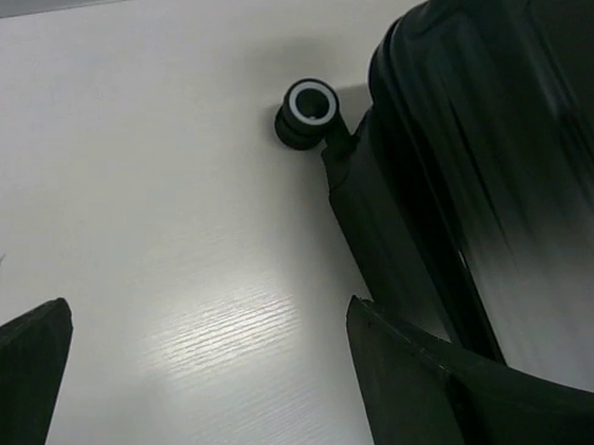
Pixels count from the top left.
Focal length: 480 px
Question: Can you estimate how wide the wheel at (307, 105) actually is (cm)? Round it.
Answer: 7 cm wide.

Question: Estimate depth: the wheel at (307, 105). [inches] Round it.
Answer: Estimated at 18 in.

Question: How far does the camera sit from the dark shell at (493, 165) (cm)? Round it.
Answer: About 30 cm.

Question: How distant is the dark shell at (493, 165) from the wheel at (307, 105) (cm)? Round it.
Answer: 21 cm or so.

